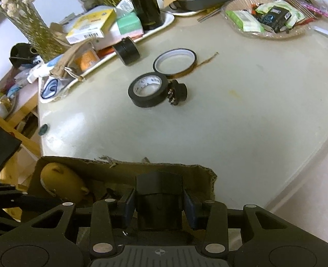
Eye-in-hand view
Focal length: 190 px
A straight line from pixel <35, 103> to the box at pixel <202, 174> would be 82.7 cm long.
As for pixel <271, 171> and the black block at pixel <158, 199>, the farther away is pixel <271, 171>.
Comparing how far the box at pixel <202, 174> and pixel <37, 55> are from the camera, the nearer is the box at pixel <202, 174>.
The estimated depth of pixel <173, 106> from the camera is 31.5 cm.
